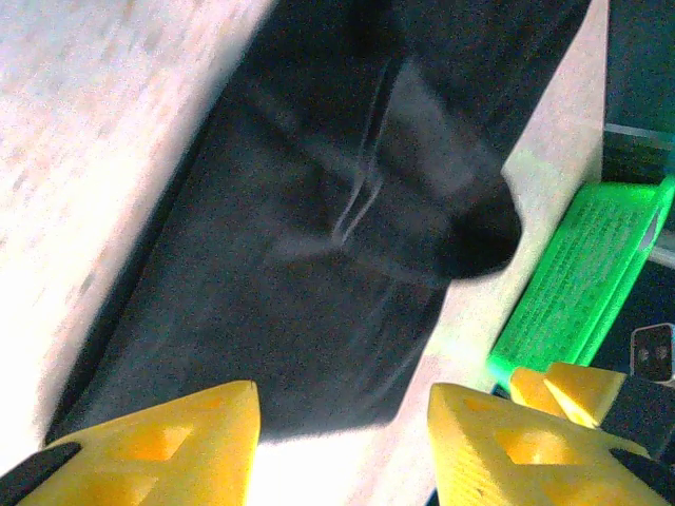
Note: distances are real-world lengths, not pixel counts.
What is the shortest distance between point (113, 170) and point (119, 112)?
0.063 feet

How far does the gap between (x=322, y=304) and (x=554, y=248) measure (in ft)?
1.535

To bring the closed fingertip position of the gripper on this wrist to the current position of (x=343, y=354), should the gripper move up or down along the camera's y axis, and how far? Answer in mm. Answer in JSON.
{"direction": "down", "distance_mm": 27}

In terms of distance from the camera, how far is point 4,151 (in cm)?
11.5

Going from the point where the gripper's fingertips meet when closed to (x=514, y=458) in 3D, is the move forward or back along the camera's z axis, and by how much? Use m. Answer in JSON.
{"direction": "back", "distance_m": 0.022}

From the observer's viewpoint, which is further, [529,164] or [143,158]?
[529,164]

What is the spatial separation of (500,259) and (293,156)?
16.2 centimetres

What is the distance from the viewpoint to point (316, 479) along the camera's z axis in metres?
0.350

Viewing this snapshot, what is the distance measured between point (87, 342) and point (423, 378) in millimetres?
352

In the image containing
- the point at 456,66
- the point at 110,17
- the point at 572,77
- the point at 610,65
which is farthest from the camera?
the point at 610,65

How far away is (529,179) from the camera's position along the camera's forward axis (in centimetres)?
42.0

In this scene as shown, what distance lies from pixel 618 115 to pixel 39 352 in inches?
24.44

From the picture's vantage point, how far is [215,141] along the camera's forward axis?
151 mm

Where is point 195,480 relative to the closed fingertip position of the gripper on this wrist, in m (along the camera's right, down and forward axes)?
(-0.021, -0.002, -0.036)

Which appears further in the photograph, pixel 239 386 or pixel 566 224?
pixel 566 224

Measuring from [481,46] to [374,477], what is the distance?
42.8 cm

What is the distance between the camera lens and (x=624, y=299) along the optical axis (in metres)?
0.701

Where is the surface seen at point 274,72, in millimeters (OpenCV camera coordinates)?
(-23, -67, 153)

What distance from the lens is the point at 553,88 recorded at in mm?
369

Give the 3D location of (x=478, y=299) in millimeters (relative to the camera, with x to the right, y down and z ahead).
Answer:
(157, 53, 458)

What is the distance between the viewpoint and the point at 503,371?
0.564 metres

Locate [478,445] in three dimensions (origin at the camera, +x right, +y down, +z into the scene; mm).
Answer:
(22, 30, 63)

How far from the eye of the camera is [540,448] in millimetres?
70

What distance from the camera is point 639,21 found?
1.269 ft

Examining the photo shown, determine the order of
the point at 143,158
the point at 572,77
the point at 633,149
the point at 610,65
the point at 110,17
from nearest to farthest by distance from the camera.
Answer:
the point at 110,17, the point at 143,158, the point at 572,77, the point at 610,65, the point at 633,149

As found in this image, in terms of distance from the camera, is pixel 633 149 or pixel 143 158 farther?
pixel 633 149

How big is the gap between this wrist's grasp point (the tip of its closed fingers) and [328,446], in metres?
0.277
